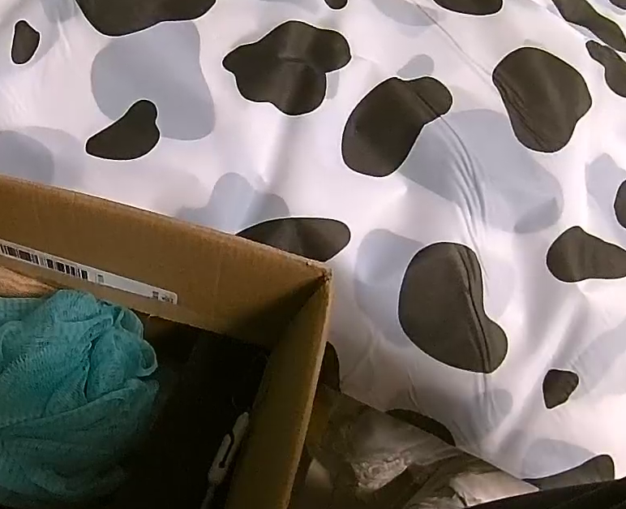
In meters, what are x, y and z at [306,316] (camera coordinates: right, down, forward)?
(-0.003, 0.027, 0.267)

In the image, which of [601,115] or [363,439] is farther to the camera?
[363,439]

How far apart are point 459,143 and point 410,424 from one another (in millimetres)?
175

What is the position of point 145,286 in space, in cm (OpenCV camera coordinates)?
(-8.3, 1.5, 29.8)

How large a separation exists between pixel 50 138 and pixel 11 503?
19.3cm

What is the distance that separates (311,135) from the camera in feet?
1.06

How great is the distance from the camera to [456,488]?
50.7 centimetres

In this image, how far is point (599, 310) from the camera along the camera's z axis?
1.034ft

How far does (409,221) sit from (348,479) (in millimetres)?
339

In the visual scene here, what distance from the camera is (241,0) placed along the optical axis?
361 millimetres

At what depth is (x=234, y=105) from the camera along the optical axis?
321 mm

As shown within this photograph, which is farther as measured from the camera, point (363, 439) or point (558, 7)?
point (363, 439)

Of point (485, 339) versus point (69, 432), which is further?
point (485, 339)

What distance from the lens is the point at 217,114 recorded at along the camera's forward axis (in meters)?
0.32

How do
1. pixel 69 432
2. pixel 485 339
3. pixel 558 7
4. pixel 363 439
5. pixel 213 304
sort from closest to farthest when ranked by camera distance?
1. pixel 69 432
2. pixel 213 304
3. pixel 485 339
4. pixel 558 7
5. pixel 363 439

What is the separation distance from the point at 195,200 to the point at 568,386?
0.23m

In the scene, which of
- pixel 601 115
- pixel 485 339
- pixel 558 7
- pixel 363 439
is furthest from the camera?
pixel 363 439

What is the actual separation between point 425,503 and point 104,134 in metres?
0.42

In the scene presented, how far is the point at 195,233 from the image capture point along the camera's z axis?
0.853 ft

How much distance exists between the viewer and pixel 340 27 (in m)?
0.36

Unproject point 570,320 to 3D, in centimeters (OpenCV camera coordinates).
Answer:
(14.4, 2.9, 31.7)

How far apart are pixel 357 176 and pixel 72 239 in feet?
0.48

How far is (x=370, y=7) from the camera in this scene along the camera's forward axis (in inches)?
14.99
